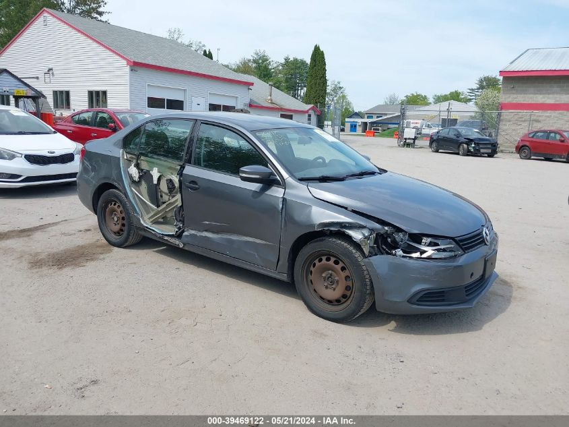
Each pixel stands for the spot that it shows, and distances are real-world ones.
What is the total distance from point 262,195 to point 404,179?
1574 millimetres

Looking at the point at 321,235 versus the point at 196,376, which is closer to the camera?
the point at 196,376

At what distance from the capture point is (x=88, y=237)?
20.6 feet

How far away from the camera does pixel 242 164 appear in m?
4.50

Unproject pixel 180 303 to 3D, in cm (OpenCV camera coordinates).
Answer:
(-93, 81, 423)

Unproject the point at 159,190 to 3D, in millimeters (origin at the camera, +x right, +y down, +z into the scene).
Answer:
(-1360, -249, 5129)

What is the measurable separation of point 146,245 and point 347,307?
3.05 m

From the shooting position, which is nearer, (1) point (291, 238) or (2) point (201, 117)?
(1) point (291, 238)

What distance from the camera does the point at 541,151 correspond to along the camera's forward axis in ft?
74.1

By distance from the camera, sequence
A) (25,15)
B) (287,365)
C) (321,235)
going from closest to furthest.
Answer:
(287,365), (321,235), (25,15)

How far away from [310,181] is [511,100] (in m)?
31.8

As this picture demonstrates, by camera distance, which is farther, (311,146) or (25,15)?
(25,15)

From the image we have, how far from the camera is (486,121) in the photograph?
31750 mm

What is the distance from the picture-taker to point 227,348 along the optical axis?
3.50m

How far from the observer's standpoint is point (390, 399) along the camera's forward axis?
295 cm

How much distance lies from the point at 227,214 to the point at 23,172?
5847 mm

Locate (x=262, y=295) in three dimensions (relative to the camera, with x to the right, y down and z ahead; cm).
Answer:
(-21, 78, 448)

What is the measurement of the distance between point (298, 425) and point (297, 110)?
39.0 metres

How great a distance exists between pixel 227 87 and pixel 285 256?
85.6 feet

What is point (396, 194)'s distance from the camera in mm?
4188

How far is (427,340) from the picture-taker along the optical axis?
3.73 m

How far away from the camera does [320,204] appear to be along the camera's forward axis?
3.95 m

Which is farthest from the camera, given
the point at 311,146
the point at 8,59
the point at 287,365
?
the point at 8,59
